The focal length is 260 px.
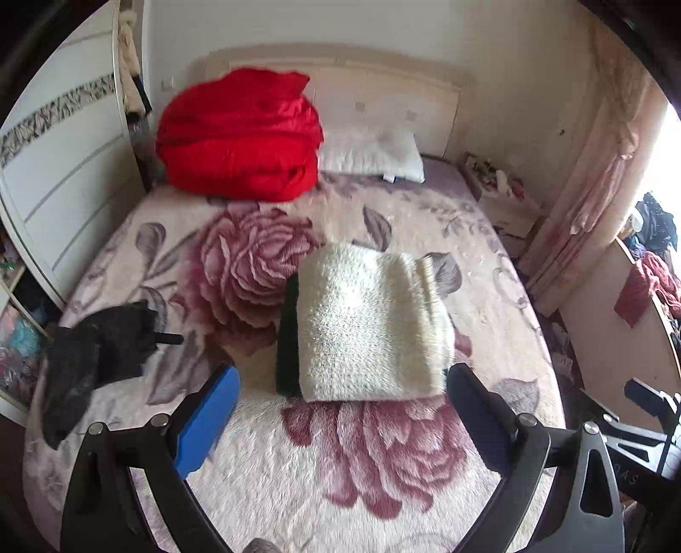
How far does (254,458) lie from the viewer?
0.325 m

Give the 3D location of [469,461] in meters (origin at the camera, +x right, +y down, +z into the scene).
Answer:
(0.218, 0.292, 0.334)

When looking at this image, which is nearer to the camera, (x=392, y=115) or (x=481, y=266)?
(x=481, y=266)

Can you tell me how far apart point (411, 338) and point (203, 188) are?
0.726 metres

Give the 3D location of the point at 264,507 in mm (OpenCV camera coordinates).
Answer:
(-112, 326, 278)

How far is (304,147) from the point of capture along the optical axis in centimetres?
70.8

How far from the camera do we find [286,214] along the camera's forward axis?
696 millimetres

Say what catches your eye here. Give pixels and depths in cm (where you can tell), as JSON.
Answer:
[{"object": "wardrobe", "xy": [55, 169]}, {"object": "curtain", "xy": [596, 191]}, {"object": "bed", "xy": [383, 489], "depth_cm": 30.6}, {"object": "white pillow", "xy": [374, 153], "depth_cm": 93.6}, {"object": "black folded umbrella", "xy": [93, 357]}]

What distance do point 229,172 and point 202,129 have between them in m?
0.197

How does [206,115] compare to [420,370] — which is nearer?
[420,370]

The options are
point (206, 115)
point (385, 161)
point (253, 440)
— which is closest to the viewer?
point (253, 440)

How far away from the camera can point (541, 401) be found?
0.423 metres

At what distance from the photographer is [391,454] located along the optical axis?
343mm

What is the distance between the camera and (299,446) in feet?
1.135

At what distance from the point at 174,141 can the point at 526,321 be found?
3.787 feet

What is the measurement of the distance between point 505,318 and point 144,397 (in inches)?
31.31

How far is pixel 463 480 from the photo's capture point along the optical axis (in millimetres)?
312

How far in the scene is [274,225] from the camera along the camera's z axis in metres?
0.659
